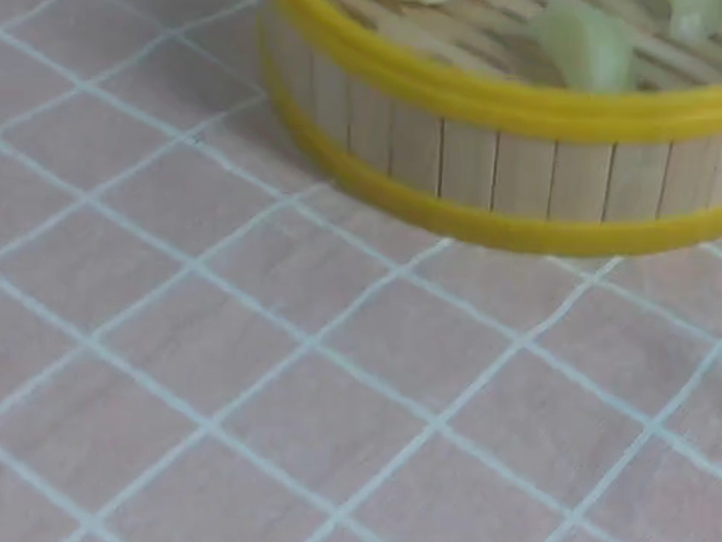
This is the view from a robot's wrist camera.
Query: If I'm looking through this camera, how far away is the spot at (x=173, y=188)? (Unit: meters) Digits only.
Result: 0.479
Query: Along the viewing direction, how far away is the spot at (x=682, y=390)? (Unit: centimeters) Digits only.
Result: 40.8
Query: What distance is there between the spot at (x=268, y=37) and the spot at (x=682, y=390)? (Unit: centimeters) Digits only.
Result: 19.4
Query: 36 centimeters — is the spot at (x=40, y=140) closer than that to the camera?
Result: no
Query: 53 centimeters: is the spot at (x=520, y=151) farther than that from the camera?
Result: no
